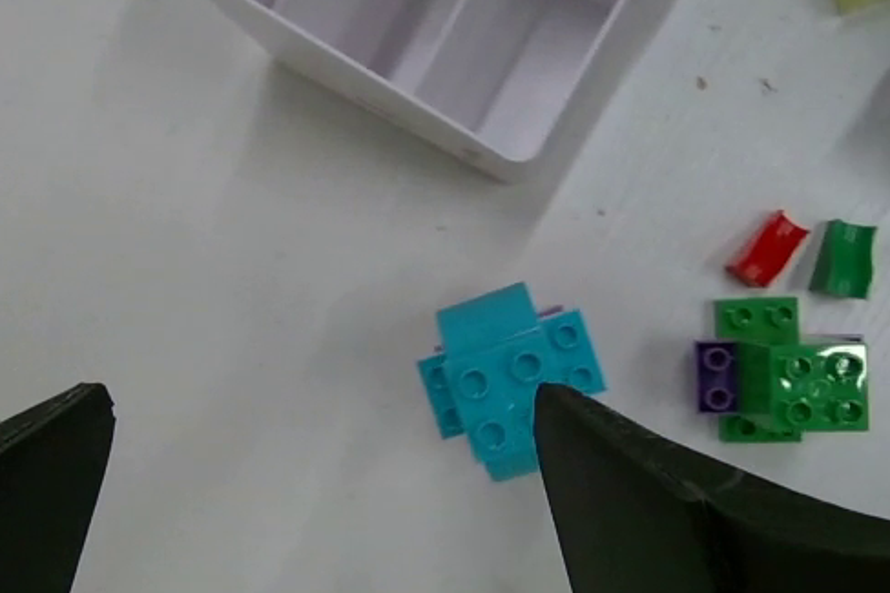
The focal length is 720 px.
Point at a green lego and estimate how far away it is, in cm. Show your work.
Location: (843, 274)
Edge pixels: (839, 296), (852, 224)
Size in pixels = sqrt((852 - 839)^2 + (296 - 224)^2) = 73 px
Real size ≈ 3.1 cm
Distance from the camera = focal length * real size / size in pixels = 720 * 3.1 / 73 = 30.6 cm
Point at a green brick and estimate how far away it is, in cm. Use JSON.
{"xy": [766, 320], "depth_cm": 30.6}
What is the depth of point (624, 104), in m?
0.324
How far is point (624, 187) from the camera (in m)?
0.326
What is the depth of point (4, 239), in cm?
39.5
